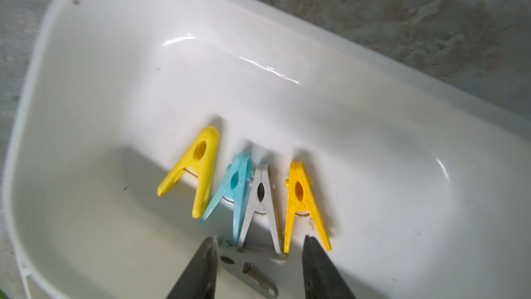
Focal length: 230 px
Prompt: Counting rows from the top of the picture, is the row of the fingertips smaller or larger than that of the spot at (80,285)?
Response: smaller

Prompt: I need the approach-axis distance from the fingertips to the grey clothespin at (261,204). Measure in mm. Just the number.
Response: 54

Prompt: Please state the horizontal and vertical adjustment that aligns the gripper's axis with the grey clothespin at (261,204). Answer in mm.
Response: 4 to the right, then 30 down

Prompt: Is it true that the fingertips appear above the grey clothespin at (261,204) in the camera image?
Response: no

